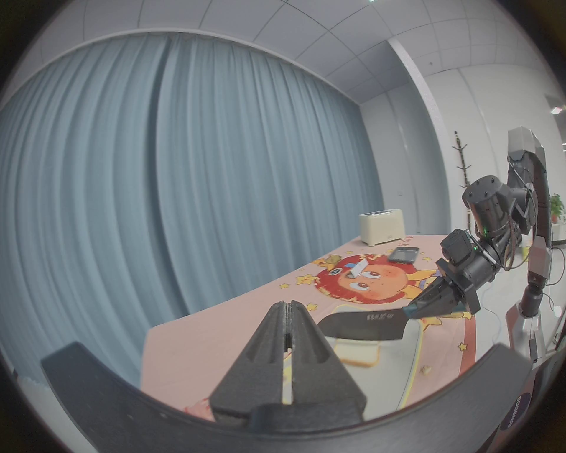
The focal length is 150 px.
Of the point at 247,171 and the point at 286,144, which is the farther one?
the point at 286,144

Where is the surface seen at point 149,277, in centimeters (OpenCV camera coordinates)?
(-67.9, 25.8, 60.3)

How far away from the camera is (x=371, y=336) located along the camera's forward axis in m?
0.20

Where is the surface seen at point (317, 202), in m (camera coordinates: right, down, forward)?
(0.316, -0.217, 1.347)

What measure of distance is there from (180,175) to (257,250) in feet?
2.14

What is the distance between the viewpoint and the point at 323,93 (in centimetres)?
153.8

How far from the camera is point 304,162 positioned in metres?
1.26

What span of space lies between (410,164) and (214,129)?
2476mm

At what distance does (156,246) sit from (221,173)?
554 millimetres

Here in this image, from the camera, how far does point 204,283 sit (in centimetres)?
79.3

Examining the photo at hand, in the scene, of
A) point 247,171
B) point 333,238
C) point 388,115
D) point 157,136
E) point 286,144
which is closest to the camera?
point 157,136

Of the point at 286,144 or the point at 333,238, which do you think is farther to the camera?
the point at 333,238

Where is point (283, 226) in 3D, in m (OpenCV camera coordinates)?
(0.005, -0.004, 1.106)

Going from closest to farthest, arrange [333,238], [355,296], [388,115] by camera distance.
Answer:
[355,296] → [333,238] → [388,115]

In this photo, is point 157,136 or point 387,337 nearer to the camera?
point 387,337

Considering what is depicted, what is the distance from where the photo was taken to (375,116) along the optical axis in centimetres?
193.5

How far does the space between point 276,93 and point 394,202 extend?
7.406ft

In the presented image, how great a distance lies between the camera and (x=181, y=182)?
73.1 cm

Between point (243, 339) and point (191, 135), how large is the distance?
1012 millimetres

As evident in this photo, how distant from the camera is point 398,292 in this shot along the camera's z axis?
32.1 cm

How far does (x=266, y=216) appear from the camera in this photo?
1.04 m

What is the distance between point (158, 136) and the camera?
0.62 meters

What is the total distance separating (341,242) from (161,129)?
1751 millimetres
